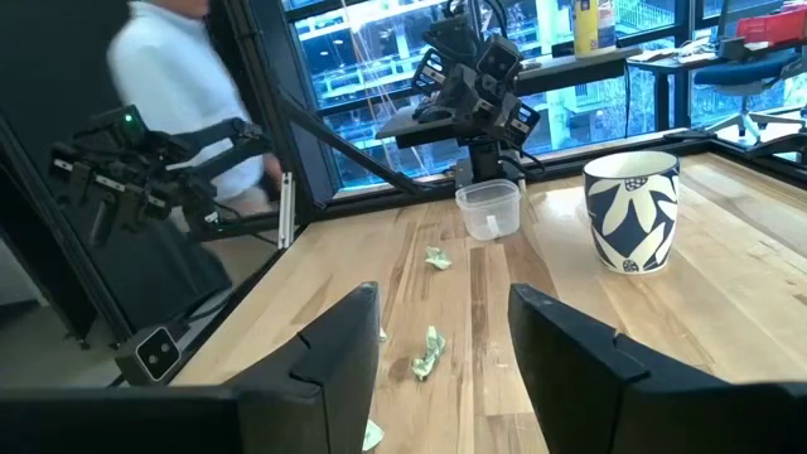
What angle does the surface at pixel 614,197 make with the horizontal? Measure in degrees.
86
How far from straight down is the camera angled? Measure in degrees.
69
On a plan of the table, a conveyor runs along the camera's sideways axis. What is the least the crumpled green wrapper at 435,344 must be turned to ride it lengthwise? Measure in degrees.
67
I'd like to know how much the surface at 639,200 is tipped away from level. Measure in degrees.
89
